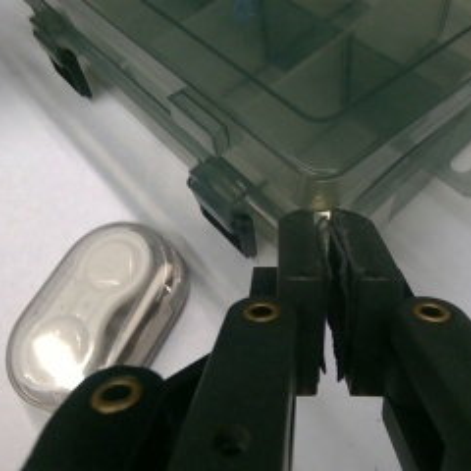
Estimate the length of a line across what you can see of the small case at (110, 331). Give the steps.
Actual span ~ 4.3 cm
Endpoints: (45, 282), (152, 362)
Span in the image = sqrt((152 - 45)**2 + (362 - 282)**2) = 134 px
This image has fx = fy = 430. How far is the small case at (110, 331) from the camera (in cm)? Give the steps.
Depth = focal length * actual span / span in the image = 430 * 4.3 / 134 = 13.8 cm
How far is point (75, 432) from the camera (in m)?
0.051
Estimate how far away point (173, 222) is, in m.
0.166
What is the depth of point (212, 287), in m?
0.151
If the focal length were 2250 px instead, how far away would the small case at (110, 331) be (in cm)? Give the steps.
Depth = focal length * actual span / span in the image = 2250 * 4.3 / 134 = 72.2 cm
